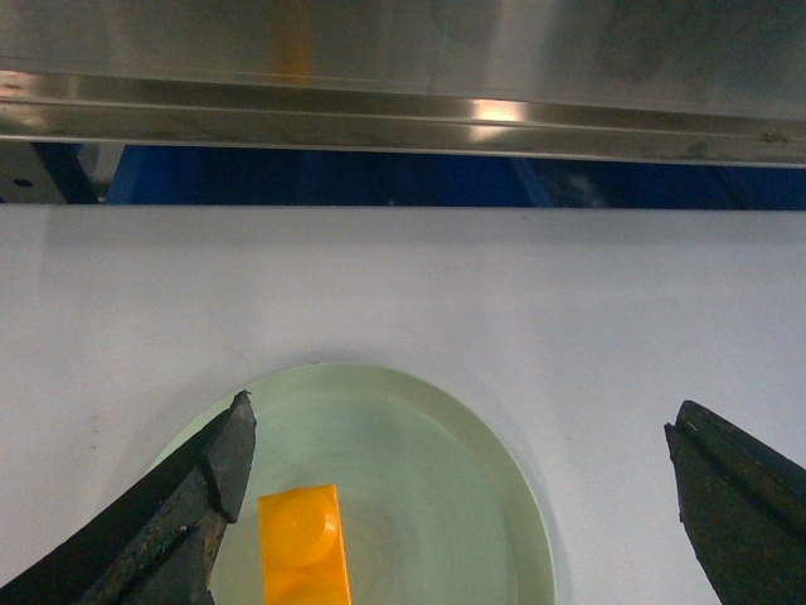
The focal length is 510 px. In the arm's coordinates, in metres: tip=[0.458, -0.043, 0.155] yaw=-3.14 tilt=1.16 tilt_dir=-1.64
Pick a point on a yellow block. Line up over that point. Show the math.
Yellow block: pixel (300, 519)
Where the gripper would land: (382, 566)
Error right in the picture ≈ -0.034 m
Error up in the picture ≈ 0.004 m
Picture right, in the arm's axes = (cos(yaw), sin(yaw)) = (cos(-3.14), sin(-3.14)) = (-1.000, -0.002)
Picture up, in the arm's axes = (-sin(yaw), cos(yaw)) = (0.002, -1.000)
Move = error right × picture right + error up × picture up = -0.034 × (-1.000, -0.002) + 0.004 × (0.002, -1.000) = (0.034, -0.004) m
Target = tip + move = (0.458, -0.043) + (0.034, -0.004) = (0.492, -0.047) m
Length of the move = √(0.034² + (-0.004)²) = 0.034 m
Lined up to begin with (within 0.02 m)? 0.034 ≥ 0.02, so no
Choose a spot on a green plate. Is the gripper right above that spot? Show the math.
Green plate: pixel (441, 516)
Where the gripper would land: (382, 566)
Error right in the picture ≈ 0.027 m
Error up in the picture ≈ 0.021 m
Picture right, in the arm's axes = (cos(yaw), sin(yaw)) = (cos(-3.14), sin(-3.14)) = (-1.000, -0.002)
Picture up, in the arm's axes = (-sin(yaw), cos(yaw)) = (0.002, -1.000)
Move = error right × picture right + error up × picture up = 0.027 × (-1.000, -0.002) + 0.021 × (0.002, -1.000) = (-0.027, -0.021) m
Target = tip + move = (0.458, -0.043) + (-0.027, -0.021) = (0.431, -0.064) m
Length of the move = √((-0.027)² + (-0.021)²) = 0.034 m
Lined up (within 0.02 m)? 0.034 ≥ 0.02, so no
